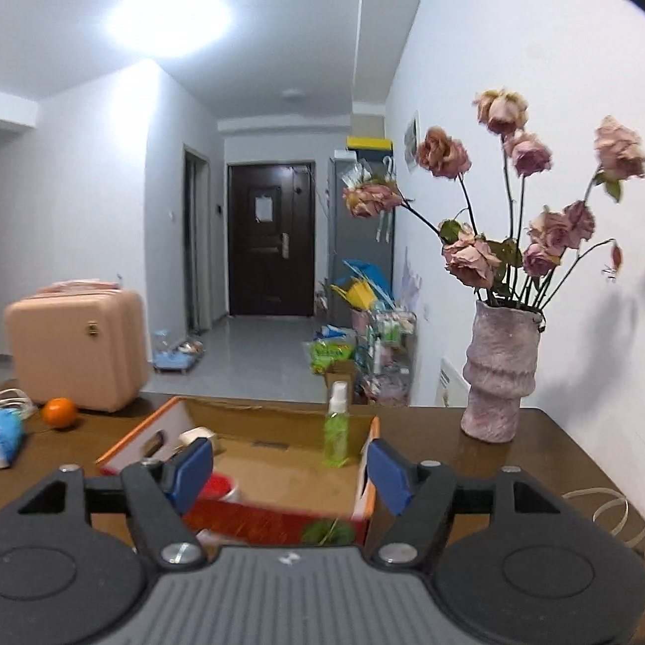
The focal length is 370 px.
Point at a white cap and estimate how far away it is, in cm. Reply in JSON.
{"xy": [338, 404], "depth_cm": 51.0}
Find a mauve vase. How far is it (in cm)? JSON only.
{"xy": [503, 348], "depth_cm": 52.3}
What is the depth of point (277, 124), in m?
4.01
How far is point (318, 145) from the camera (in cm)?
426.2
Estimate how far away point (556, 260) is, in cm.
39.5
